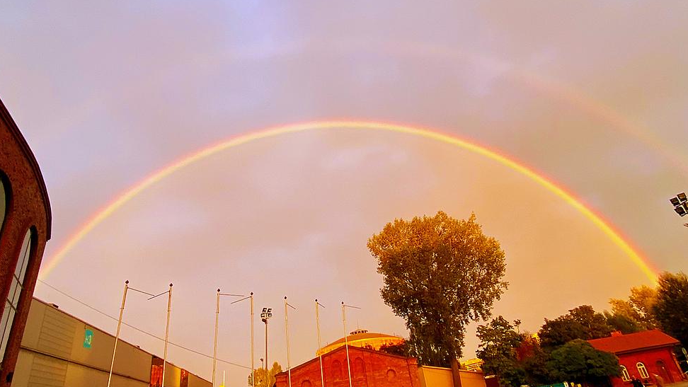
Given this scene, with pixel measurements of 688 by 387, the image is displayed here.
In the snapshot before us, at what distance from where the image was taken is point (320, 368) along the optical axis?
160 ft

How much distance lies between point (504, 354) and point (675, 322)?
34373mm

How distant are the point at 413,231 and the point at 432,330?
11160 millimetres

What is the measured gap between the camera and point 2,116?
46.4 ft

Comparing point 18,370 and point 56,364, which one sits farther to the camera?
point 56,364

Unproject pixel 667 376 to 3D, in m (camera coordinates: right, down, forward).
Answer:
(42.74, 24.11, 51.75)

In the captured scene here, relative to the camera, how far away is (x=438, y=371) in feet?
155

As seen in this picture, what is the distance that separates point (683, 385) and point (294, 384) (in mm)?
40790

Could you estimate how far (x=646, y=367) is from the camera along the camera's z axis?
52712mm

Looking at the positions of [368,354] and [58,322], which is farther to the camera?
[368,354]

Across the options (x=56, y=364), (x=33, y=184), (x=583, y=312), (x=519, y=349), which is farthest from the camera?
(x=583, y=312)

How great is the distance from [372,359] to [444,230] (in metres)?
18.2

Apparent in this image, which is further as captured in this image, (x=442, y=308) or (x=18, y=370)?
(x=442, y=308)

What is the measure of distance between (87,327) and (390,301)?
1171 inches

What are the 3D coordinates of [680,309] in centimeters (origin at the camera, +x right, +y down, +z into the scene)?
(5013, 1732, 5845)

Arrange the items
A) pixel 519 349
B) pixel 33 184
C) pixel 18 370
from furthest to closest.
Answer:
pixel 519 349 → pixel 18 370 → pixel 33 184

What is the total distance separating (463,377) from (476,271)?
60.9 ft

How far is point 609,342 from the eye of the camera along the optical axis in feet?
189

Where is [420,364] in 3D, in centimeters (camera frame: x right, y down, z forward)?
(936, 2071, 4783)

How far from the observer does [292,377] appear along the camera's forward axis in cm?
4826

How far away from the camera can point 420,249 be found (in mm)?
45172

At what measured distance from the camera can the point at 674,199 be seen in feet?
69.4

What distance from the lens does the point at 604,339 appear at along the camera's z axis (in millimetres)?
59076
